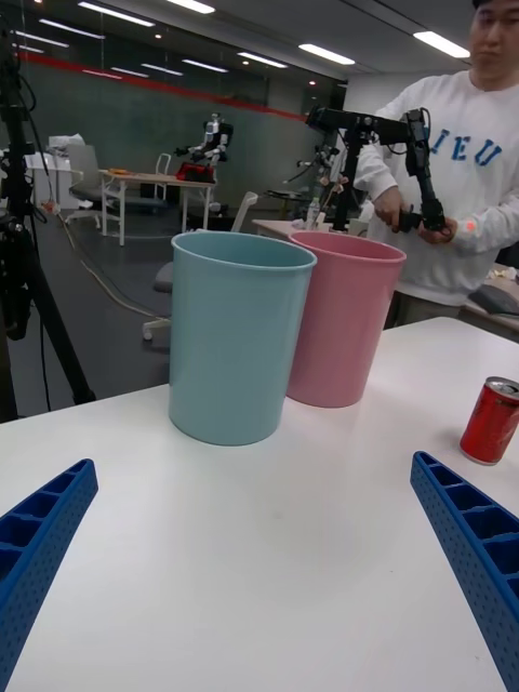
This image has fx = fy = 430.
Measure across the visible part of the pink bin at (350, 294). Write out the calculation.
Actual span: about 23.3 cm
Opposite edges: (345, 406), (348, 237)
Apparent span = sqrt((348 - 345)^2 + (406 - 237)^2) = 169 px
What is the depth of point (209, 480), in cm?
40.5
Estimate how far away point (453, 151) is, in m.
1.012
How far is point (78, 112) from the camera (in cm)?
450.7
